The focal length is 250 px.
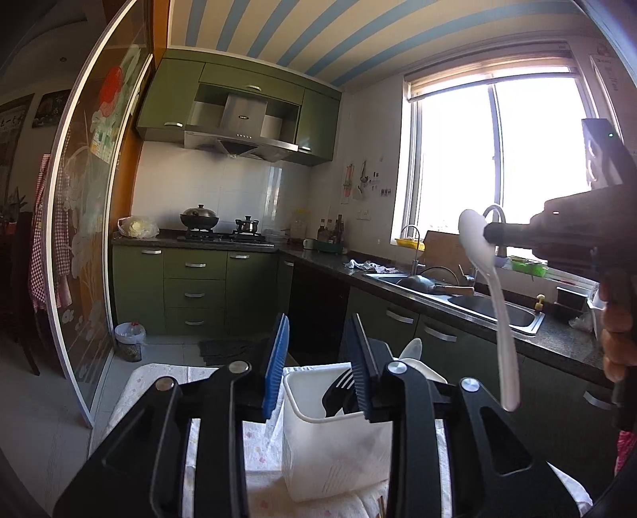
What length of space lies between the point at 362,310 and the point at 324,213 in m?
1.389

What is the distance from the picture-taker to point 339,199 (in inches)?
84.15

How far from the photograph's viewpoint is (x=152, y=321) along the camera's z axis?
147.0cm

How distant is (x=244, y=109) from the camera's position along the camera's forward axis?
1721 mm

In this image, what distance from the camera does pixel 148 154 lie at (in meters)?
1.648

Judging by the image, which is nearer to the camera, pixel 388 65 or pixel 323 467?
pixel 323 467

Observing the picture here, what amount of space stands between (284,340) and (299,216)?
2.389 m

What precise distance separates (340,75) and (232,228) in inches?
68.94

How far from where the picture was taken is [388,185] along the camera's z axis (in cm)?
167.3

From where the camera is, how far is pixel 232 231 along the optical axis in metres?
2.195

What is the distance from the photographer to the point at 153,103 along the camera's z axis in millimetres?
1270

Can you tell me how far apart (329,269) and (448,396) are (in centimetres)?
120.2

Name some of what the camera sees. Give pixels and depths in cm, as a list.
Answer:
- white plastic utensil caddy [330,446]: 14.8 cm

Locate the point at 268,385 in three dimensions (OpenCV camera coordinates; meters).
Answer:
(-0.016, 0.042, 0.075)

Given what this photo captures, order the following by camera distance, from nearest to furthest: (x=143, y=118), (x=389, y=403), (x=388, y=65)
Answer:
1. (x=389, y=403)
2. (x=143, y=118)
3. (x=388, y=65)

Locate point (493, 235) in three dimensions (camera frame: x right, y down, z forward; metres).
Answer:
(0.146, -0.021, 0.163)

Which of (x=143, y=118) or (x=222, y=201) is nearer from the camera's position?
(x=143, y=118)

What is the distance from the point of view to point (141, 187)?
1.681m
